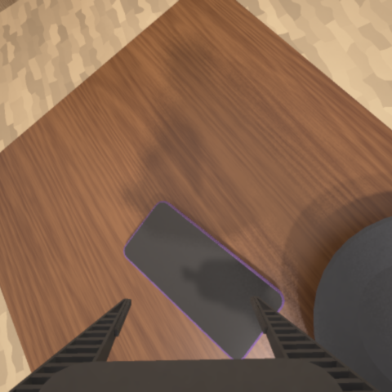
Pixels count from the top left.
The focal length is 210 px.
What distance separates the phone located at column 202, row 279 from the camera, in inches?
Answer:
7.6 inches
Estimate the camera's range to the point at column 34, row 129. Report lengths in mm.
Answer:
280 millimetres
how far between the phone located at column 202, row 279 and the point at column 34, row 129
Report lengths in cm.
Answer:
29.2 centimetres
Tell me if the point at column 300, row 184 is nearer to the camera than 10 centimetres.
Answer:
no
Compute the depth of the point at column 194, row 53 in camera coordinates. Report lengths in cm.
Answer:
24.9 centimetres
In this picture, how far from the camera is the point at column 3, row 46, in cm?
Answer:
32.5 centimetres
